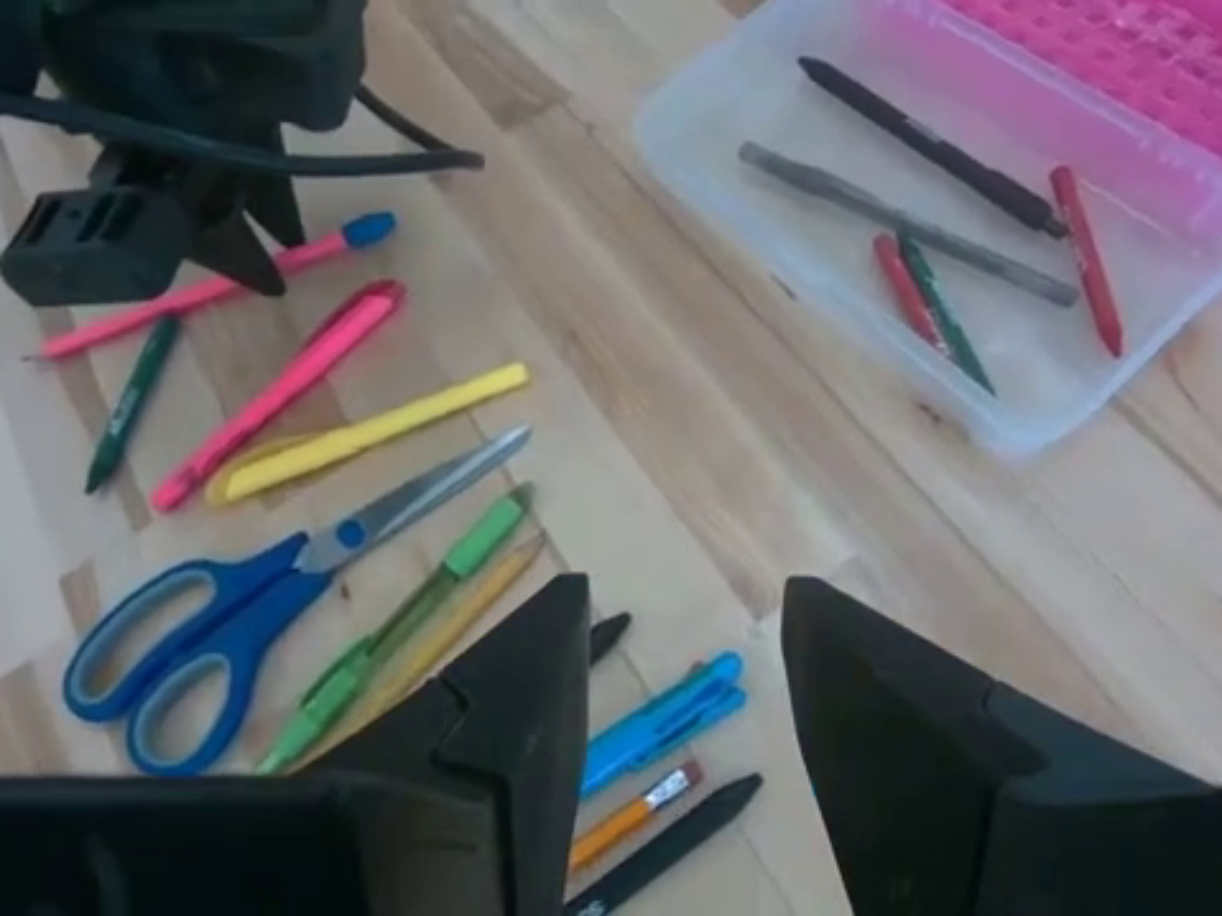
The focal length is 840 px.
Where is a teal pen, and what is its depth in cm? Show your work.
Position in the image: (156, 348)
Edge pixels: (92, 490), (171, 315)
Apparent span = √((171 - 92)² + (490 - 315)²) = 192 px
Physical span ≈ 8.6 cm
Distance = focal length · physical span / apparent span = 840 · 8.6 / 192 = 37.6 cm
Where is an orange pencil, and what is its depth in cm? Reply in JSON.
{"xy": [677, 782], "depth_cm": 27.1}
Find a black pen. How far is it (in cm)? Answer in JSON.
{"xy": [996, 187], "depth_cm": 34.0}
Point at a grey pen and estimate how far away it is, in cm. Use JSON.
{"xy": [802, 177], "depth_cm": 36.0}
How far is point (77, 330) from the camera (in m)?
0.386
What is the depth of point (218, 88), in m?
0.275
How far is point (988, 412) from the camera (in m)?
0.281
